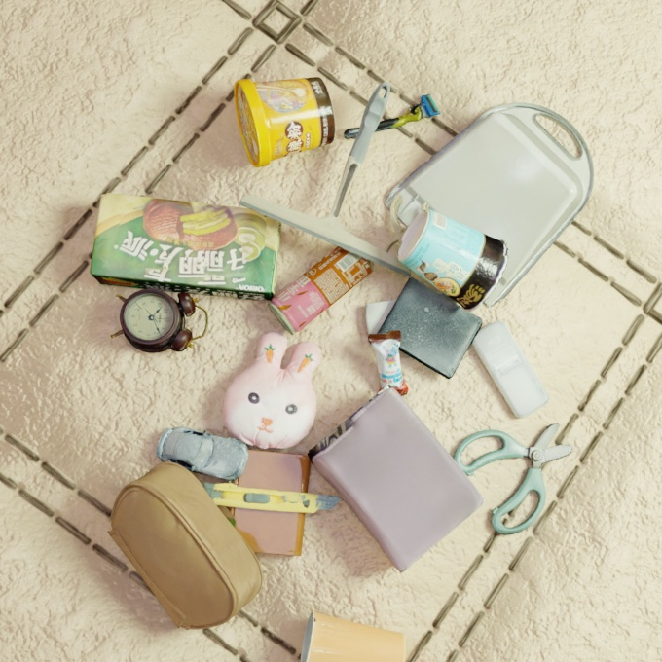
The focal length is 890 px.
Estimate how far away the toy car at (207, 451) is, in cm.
114.8
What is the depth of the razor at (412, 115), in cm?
129.2
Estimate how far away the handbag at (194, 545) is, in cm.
109.9
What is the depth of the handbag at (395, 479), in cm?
115.5
